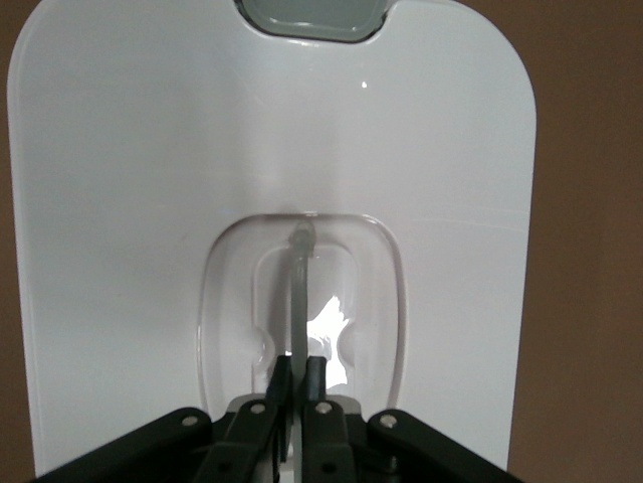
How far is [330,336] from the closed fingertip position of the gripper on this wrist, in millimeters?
35

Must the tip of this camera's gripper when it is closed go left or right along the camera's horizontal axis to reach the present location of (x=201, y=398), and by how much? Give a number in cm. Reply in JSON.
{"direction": "left", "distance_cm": 4.7}

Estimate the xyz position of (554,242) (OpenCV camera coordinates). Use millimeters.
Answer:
(227, -4, 382)

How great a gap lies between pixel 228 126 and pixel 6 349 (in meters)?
0.14

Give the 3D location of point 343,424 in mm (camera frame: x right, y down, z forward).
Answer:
(5, 51, 111)

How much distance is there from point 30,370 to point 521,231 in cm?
23.5

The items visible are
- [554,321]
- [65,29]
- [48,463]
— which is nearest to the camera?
[65,29]

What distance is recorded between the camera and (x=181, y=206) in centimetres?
16.4

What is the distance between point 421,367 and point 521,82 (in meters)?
0.15

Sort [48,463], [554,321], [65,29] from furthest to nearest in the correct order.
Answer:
[554,321], [48,463], [65,29]

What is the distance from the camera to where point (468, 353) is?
0.20 meters

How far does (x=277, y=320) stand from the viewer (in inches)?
7.28

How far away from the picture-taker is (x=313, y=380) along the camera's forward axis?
0.458 ft

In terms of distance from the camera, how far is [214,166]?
6.44 inches

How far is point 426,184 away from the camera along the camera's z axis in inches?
7.24

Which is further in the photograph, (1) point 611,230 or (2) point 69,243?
(1) point 611,230

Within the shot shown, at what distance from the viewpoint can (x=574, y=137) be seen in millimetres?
372

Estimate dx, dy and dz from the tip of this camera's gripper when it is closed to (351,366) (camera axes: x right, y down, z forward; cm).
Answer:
(2.4, -0.1, 3.2)

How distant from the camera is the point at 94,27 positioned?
0.480 feet

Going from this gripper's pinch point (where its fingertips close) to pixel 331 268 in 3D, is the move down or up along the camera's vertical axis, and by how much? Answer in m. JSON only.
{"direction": "up", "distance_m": 0.052}

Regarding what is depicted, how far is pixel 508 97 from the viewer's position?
0.606 ft

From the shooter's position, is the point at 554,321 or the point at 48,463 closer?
the point at 48,463

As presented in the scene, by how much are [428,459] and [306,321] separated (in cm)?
8.6

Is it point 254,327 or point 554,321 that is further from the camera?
point 554,321

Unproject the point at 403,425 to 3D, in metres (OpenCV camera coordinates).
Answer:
(0.022, 0.050, 0.108)

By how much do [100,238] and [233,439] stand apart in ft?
0.35

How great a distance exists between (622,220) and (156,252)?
1.458 feet
